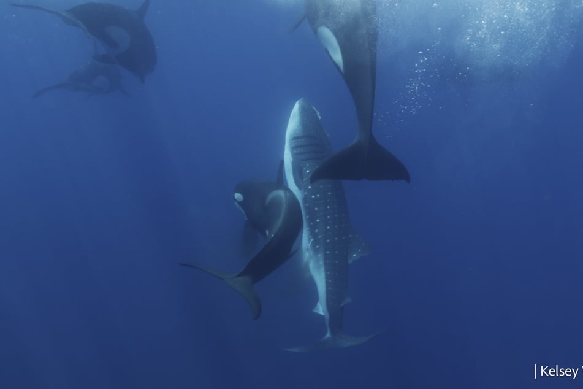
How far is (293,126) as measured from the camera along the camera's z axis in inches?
258

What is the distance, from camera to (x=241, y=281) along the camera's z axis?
11.6 feet

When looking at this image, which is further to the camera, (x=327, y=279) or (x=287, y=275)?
(x=287, y=275)

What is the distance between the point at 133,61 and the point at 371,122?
516 centimetres

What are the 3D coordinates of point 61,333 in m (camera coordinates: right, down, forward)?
(-5.09, 3.07, 9.82)

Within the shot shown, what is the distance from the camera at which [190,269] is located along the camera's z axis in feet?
30.8

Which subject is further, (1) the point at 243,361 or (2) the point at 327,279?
(1) the point at 243,361

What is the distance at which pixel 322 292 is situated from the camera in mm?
5973

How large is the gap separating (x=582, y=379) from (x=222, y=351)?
7979mm

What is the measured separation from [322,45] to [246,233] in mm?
2722

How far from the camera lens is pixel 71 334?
32.1ft

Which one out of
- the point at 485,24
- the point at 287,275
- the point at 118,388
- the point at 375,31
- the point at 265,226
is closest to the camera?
the point at 375,31

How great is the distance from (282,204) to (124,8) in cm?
443

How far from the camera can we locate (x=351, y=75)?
11.9 feet

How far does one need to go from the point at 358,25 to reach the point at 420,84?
8250 mm

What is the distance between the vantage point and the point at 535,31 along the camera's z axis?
1377cm

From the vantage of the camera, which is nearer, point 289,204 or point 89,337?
point 289,204

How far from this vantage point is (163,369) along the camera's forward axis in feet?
30.2

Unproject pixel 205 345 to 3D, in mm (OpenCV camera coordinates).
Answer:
(-1766, 3075, 9070)

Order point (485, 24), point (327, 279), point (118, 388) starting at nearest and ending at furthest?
point (327, 279), point (118, 388), point (485, 24)

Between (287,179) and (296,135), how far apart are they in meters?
0.68

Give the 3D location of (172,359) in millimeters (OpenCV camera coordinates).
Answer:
(-2470, 3431, 9219)

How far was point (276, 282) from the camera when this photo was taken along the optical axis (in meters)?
8.44
